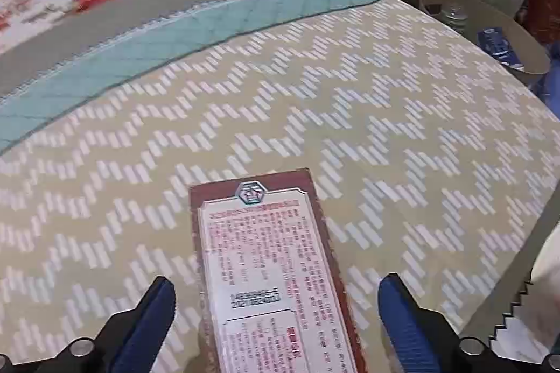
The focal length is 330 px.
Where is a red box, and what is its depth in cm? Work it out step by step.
Position in the image: (281, 310)
Endpoints: (206, 325), (345, 294)
Apparent span = √((345 - 206)² + (325 - 294)²) = 142 px
True span ≈ 6.6 cm
Distance = focal length · true span / apparent span = 330 · 6.6 / 142 = 15.3 cm
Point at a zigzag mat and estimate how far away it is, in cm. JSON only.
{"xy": [125, 171], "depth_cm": 18.3}
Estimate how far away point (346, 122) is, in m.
0.212
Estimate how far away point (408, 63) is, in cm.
26.0
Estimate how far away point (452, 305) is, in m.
0.149
